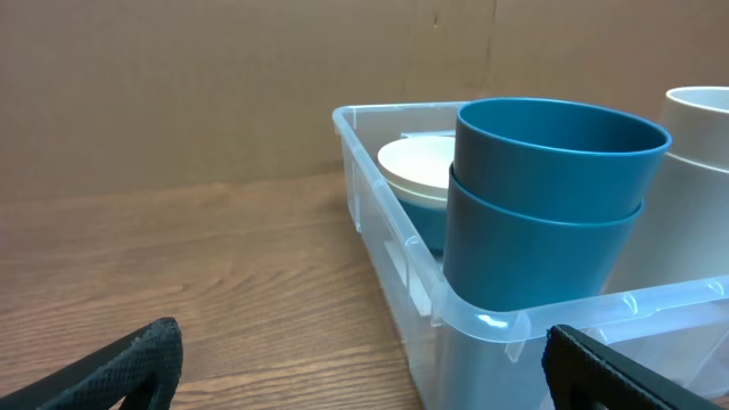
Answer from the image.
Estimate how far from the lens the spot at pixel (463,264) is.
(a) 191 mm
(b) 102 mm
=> a
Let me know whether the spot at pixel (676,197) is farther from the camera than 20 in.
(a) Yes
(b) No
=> b
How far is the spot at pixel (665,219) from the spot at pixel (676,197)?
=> 17 mm
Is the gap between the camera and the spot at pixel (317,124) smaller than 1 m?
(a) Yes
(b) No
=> a
